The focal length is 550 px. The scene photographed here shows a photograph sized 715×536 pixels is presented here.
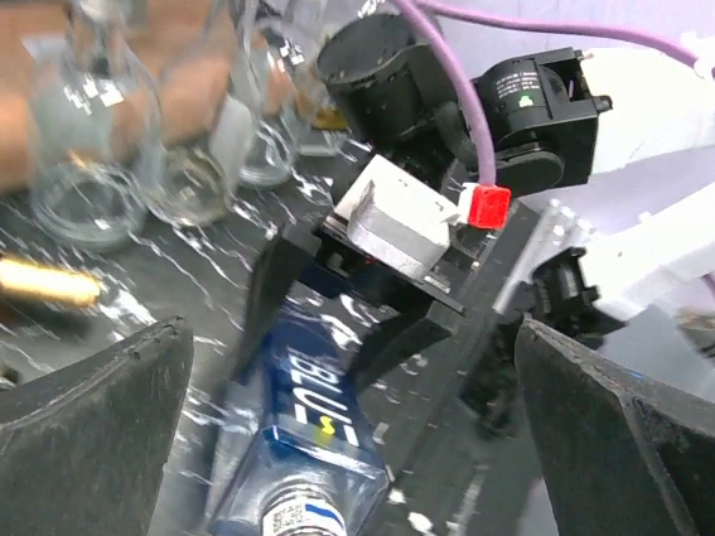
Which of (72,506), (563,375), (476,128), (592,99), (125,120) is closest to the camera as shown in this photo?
(72,506)

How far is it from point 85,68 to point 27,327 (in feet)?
0.66

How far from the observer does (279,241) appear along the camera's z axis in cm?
27.9

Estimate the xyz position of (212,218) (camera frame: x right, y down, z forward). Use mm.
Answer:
(-144, -49, 544)

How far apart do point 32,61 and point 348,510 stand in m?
0.55

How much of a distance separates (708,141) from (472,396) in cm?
32.4

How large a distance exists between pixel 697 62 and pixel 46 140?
0.43 meters

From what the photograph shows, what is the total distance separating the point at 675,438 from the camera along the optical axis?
75 millimetres

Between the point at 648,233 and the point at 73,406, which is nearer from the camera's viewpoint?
the point at 73,406

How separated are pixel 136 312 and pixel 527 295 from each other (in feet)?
1.45

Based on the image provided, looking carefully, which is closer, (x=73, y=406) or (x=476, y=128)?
(x=73, y=406)

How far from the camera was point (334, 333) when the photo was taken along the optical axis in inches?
20.94

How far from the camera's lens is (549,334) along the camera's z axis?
0.13 meters

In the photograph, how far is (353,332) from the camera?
54.1 cm

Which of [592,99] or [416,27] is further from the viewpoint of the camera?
[592,99]

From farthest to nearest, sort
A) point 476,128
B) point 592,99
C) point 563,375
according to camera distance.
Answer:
point 592,99
point 476,128
point 563,375

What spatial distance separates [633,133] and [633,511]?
0.28 m

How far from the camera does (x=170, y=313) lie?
0.47 m

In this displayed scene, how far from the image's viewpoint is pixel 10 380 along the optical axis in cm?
34.5

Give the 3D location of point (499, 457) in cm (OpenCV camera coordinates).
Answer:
(13.9, 18.5, 53.1)

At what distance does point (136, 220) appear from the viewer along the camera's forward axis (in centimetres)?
50.2

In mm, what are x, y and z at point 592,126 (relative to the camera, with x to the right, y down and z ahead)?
(133, -80, 306)

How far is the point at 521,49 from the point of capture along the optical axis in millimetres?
690
